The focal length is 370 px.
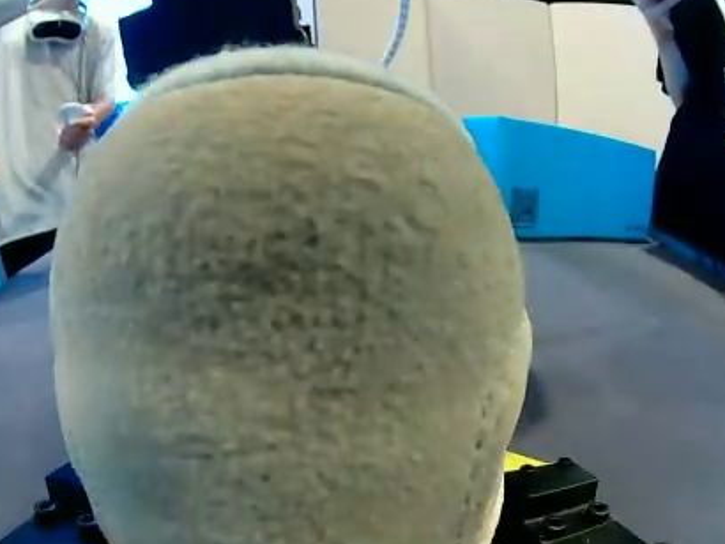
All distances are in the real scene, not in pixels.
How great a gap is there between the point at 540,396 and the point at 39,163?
101.9 cm

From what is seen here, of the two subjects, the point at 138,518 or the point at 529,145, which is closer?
the point at 138,518

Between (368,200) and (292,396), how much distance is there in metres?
0.026

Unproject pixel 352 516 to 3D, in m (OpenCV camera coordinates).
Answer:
(-0.001, 0.032, 0.042)

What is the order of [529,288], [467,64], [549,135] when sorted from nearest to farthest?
[529,288]
[549,135]
[467,64]

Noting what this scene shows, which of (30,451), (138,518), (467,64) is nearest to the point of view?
(138,518)

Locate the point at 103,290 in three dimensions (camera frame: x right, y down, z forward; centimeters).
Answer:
(-3.6, 0.2, 4.3)

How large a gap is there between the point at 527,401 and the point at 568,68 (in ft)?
8.051

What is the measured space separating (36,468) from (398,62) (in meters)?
2.142

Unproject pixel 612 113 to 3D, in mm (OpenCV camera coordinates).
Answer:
(1433, -925, 1626)

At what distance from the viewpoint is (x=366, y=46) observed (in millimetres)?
1685

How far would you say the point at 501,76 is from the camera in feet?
6.322

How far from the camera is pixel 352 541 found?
0.041 m

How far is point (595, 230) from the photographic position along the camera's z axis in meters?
0.431

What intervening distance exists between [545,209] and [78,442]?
0.465 meters

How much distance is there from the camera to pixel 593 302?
25.8 centimetres

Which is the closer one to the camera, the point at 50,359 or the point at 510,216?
the point at 50,359

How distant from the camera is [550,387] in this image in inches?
6.54

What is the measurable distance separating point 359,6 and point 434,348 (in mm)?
2088

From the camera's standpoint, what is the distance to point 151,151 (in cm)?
4.4

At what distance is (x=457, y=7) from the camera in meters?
1.779

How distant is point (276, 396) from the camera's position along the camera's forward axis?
0.043 metres
